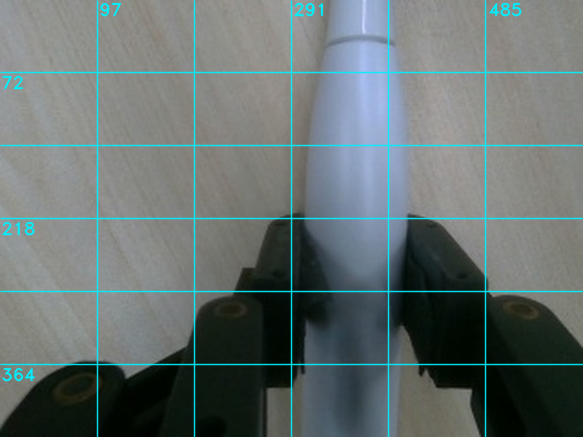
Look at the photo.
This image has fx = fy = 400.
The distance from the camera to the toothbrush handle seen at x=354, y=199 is 8.1 cm.
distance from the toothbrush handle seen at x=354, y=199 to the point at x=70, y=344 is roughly 9.7 cm
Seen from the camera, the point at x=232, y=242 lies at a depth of 11.4 cm.
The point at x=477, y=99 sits 10.5 cm from the camera.
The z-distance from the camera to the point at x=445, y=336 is 7.2 cm.
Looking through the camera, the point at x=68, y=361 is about 12.1 cm away.
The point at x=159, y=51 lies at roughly 10.5 cm from the camera.
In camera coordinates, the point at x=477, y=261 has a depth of 11.3 cm.
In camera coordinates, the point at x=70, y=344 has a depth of 12.0 cm.
